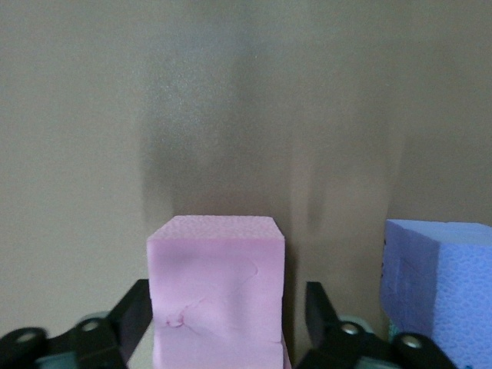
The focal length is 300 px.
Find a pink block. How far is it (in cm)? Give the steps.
Position in the image: (216, 267)
Endpoints: (151, 295), (282, 290)
Size in pixels = √((282 - 151)² + (295 - 290)²) = 131 px
Physical size ≈ 5.7 cm
Distance from the camera = focal length · physical size / size in pixels = 300 · 5.7 / 131 = 13.1 cm
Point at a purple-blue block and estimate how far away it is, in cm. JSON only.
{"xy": [436, 280], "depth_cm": 13.5}
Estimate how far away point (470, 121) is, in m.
0.184
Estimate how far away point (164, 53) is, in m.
0.176
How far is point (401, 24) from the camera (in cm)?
17.7
